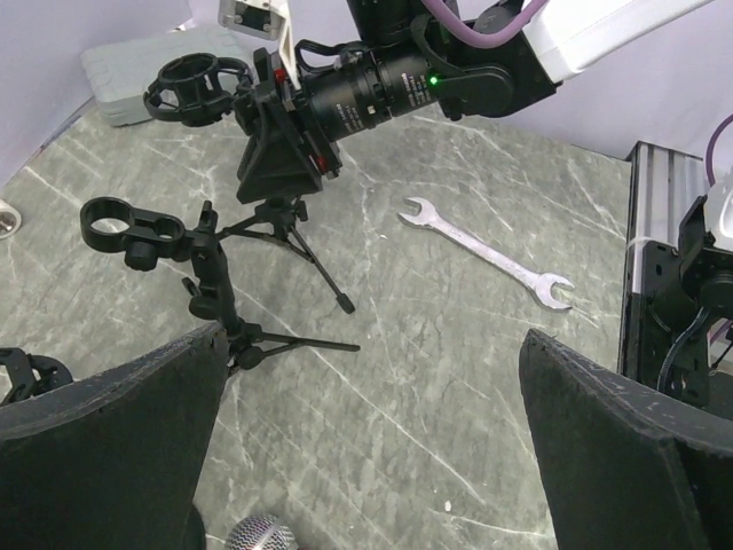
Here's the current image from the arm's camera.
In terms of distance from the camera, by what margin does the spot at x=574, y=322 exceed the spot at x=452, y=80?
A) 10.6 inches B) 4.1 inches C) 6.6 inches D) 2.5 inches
C
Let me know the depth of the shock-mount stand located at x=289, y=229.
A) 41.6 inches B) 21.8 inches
B
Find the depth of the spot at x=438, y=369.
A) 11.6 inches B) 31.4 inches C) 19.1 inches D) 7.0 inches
C
